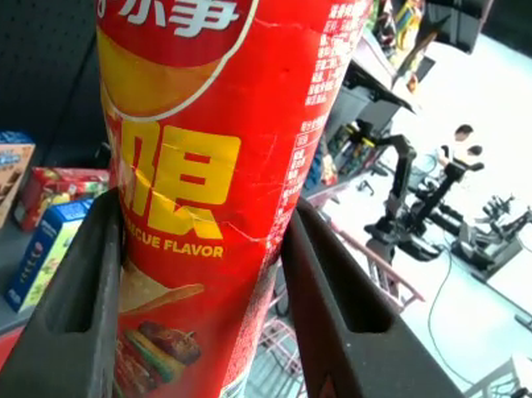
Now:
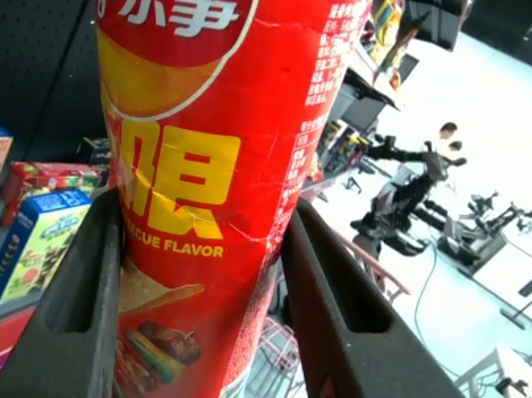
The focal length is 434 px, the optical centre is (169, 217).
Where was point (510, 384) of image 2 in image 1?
[526, 394]
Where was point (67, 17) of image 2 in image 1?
[89, 24]
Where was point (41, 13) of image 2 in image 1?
[63, 20]
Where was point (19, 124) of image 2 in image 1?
[39, 130]
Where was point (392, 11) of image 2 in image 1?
[412, 14]
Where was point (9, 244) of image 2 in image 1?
[32, 252]
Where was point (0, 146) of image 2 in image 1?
[23, 153]
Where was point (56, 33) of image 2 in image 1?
[77, 40]
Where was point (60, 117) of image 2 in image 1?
[78, 122]
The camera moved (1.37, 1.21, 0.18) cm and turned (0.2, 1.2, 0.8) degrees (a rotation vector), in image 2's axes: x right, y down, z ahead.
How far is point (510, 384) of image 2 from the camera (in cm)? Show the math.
Same point in image 1: (526, 394)
Lens distortion: small
Corrected for the turn = (526, 394) rotated by (-0.2, -1.2, -0.8) degrees = (514, 388)
Disparity in x = 514 − 510 = 4 px, too small to triangulate
Estimated depth ≈ 150.6 cm
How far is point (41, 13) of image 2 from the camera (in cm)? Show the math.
Same point in image 1: (63, 20)
Lens distortion: small
Corrected for the turn = (63, 20) rotated by (-0.2, -1.2, -0.8) degrees = (51, 22)
Disparity in x = 51 − 41 = 10 px
Pixels from centre = 51 − 169 = -118 px
Depth = (focal length × move right − pixels from centre × move ahead) / disparity = (434 × 1.37 − (-118) × 0.18) / 10 = (594.58 − (-21.24)) / 10 = 615.82 / 10 = 61.6 cm
